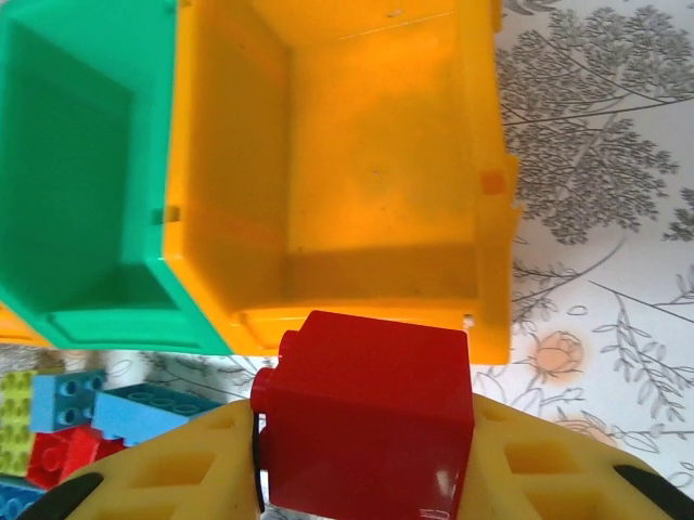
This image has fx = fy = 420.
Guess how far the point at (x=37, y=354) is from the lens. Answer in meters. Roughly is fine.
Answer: 0.29 m
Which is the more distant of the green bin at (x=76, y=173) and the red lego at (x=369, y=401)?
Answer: the green bin
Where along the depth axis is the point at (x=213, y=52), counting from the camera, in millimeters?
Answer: 179 mm
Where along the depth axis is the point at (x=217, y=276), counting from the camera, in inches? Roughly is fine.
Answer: 7 in
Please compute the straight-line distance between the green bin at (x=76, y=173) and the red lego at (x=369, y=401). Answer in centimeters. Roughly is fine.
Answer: 26 cm
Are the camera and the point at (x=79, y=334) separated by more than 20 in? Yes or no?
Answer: no
